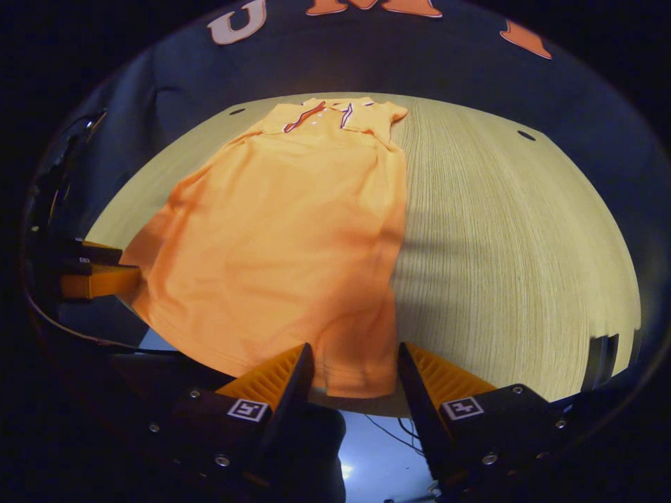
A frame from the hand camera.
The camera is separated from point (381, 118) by 13.0 inches.
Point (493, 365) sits 4.4 inches from the camera.
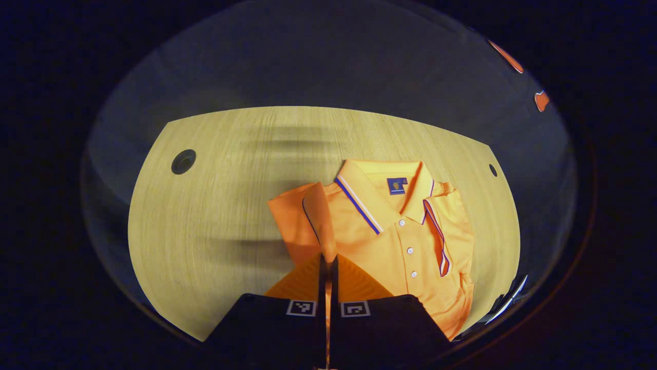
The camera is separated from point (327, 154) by 9.8 inches.
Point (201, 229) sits 6.6 inches from the camera.
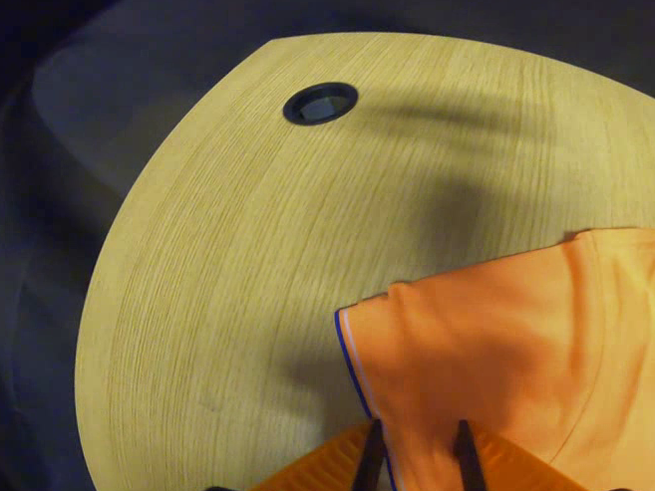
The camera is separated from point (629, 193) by 5.4 inches.
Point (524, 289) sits 5.3 inches from the camera.
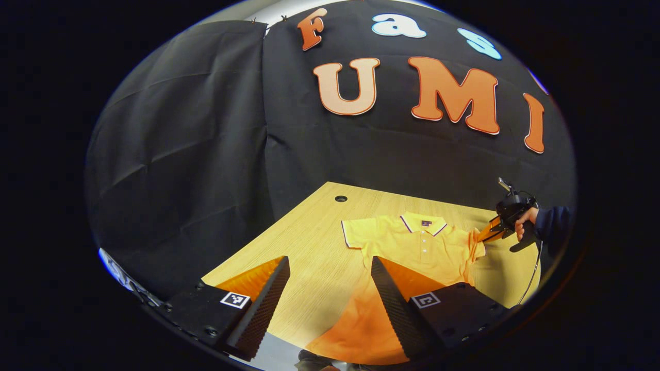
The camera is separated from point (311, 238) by 19.0 inches.
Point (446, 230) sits 17.7 inches from the camera.
